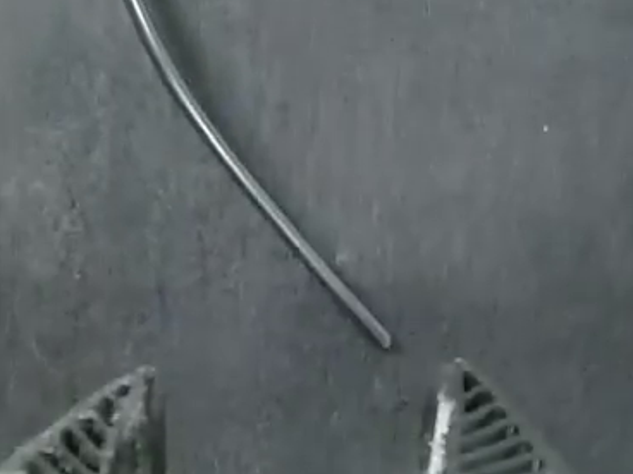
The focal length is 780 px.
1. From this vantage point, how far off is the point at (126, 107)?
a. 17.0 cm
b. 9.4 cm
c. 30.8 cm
a
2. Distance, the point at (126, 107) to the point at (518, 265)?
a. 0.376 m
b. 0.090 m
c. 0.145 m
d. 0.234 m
b
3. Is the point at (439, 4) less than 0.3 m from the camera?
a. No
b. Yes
b
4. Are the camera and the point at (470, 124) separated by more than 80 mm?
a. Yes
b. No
a
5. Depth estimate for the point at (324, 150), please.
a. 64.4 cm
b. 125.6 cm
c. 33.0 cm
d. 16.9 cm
d
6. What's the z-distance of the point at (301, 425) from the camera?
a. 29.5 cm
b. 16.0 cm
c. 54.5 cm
b
